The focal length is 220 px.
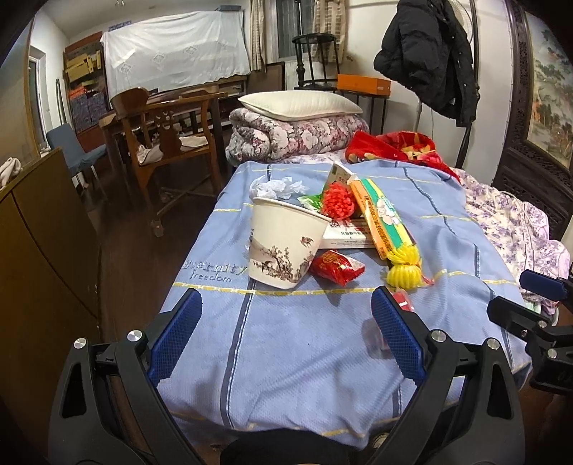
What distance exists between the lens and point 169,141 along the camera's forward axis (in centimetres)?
83.5

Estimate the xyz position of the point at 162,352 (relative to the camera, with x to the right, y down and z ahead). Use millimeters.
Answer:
(-48, 47, 64)

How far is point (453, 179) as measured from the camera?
1.534 feet

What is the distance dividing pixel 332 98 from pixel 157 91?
189.6cm

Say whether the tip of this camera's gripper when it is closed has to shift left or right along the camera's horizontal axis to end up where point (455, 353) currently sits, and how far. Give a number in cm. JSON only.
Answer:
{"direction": "right", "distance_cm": 6.0}

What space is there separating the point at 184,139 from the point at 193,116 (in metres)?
1.268

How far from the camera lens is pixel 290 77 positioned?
6.878 feet

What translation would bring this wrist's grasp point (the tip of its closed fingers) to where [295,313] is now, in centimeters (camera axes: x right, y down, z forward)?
(0.8, 5.0, 7.8)

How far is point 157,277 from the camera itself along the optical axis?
869mm

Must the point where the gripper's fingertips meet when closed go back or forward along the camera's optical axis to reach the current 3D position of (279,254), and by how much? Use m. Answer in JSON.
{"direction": "forward", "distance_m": 0.085}

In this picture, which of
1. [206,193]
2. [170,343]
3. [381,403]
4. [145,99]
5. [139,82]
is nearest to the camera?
[170,343]

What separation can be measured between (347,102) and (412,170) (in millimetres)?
971

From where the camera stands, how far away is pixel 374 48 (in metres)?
1.215

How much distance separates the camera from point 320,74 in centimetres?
167.9

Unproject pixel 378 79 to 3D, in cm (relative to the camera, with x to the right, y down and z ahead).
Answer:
(58.6, -96.8, 109.8)

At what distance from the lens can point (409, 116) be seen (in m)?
1.288

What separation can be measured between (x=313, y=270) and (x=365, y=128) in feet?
4.289

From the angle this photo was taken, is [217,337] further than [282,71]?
No

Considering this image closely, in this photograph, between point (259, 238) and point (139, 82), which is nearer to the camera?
point (259, 238)

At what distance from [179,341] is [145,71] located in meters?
3.133

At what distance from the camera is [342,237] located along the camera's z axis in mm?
253

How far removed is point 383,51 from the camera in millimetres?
648

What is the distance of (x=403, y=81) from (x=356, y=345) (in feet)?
3.094

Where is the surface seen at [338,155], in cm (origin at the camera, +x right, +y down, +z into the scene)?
(27.7, -39.5, 112.0)

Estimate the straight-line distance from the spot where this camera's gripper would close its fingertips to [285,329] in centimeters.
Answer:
8.9

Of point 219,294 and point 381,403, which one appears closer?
point 381,403

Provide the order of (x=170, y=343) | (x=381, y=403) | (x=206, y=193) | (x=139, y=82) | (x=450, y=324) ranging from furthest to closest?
(x=139, y=82) > (x=206, y=193) > (x=450, y=324) > (x=381, y=403) > (x=170, y=343)
